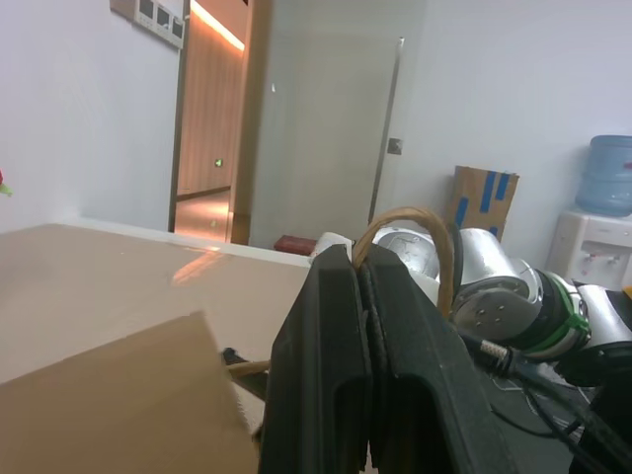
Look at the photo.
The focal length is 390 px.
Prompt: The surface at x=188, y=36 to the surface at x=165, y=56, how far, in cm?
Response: 12.6 centimeters

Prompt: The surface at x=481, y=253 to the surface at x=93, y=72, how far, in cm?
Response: 91.4 centimeters

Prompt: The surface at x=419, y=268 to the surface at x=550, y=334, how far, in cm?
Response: 12.9 centimeters

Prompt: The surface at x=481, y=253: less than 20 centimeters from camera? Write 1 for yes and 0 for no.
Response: 0

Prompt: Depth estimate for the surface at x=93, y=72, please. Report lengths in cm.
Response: 84.6 centimeters

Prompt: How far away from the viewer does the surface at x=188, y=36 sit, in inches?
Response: 44.5 inches

